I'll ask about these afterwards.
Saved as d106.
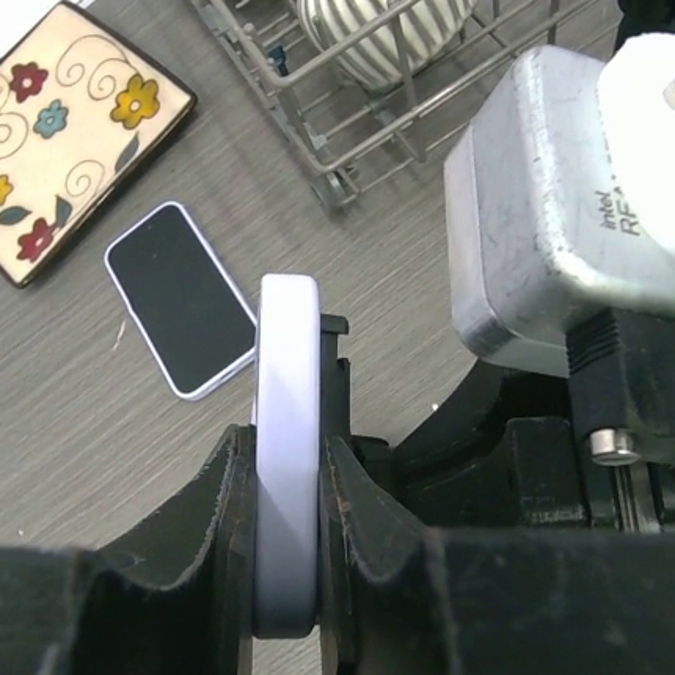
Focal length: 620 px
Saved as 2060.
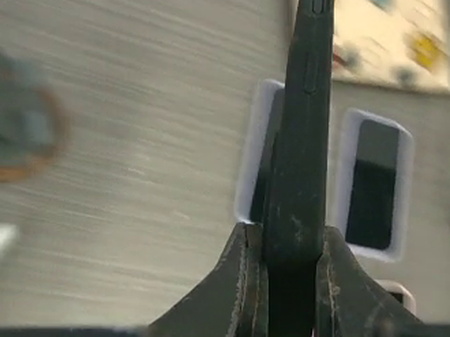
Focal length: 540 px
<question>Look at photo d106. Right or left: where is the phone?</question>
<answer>left</answer>
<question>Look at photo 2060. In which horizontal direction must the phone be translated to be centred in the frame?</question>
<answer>left</answer>
